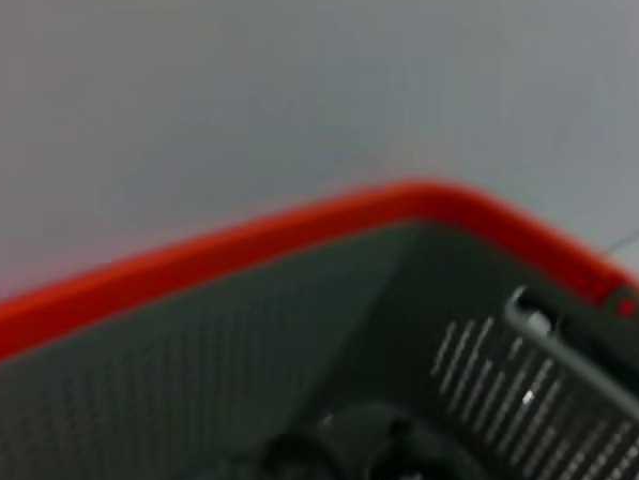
Query: What's the distance to the surface at (17, 294) from the camera position?
A: 1173 mm
B: 263 mm
C: 555 mm
Result: B
Query: Is the camera closer to the surface at (370, 58) than to the surface at (283, 399)?
A: Yes
B: No
Result: A
Query: depth of the surface at (218, 248)
A: 301 mm
B: 179 mm
Result: A
Query: In terms of distance from the camera, does the surface at (155, 387) exceed the surface at (75, 17)?
A: Yes
B: No
Result: A
Query: Give the depth of the surface at (200, 285) relative to the camera.
A: 541 mm
B: 305 mm
Result: B
Query: Please give distance of the surface at (200, 285) from the surface at (155, 387).
A: 63 mm
B: 30 mm
C: 132 mm
D: 277 mm
Result: A
Query: Let me check the distance from the surface at (370, 58) to the surface at (17, 294).
A: 190 mm
B: 324 mm
Result: A
